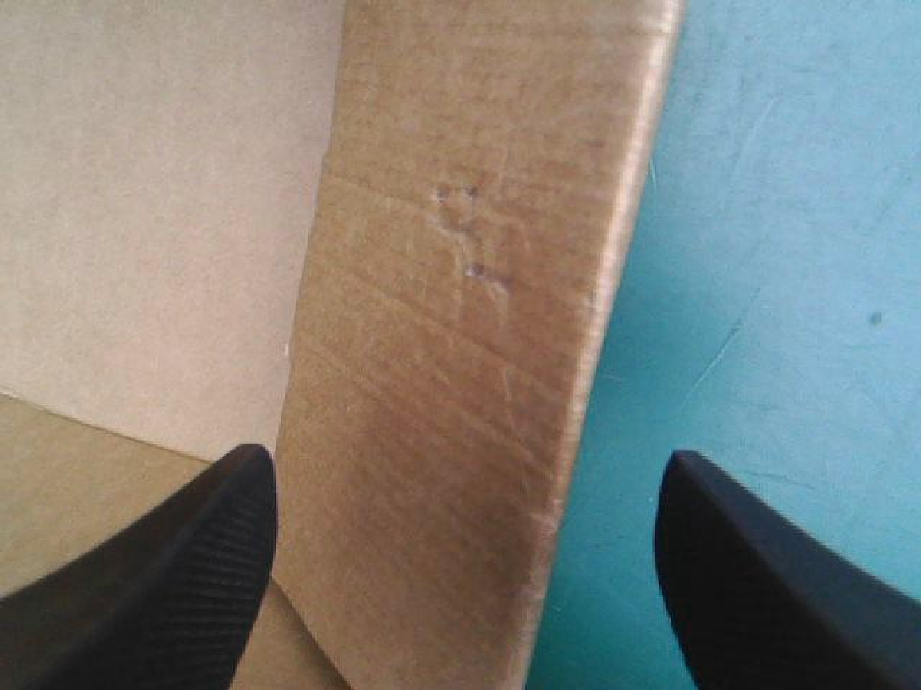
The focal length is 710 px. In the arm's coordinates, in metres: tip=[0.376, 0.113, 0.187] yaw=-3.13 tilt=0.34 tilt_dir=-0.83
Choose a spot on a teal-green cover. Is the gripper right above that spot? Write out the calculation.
Teal-green cover: pixel (785, 216)
Where the gripper would land: (538, 376)
Error right in the image ≈ 0.070 m
Error up in the image ≈ 0.051 m
Image right, in the arm's axes = (cos(yaw), sin(yaw)) = (cos(-3.13), sin(-3.13)) = (-1.000, -0.012)
Image up, in the arm's axes = (-sin(yaw), cos(yaw)) = (0.012, -1.000)
Move = error right * image right + error up * image up = 0.070 * (-1.000, -0.012) + 0.051 * (0.012, -1.000) = (-0.069, -0.052) m
Goal = tip + move = (0.376, 0.113) + (-0.069, -0.052) = (0.307, 0.061) m
Length of the move = sqrt((-0.069)^2 + (-0.052)^2) = 0.086 m
Lined up (within 0.02 m)? 0.086 >= 0.02, so no
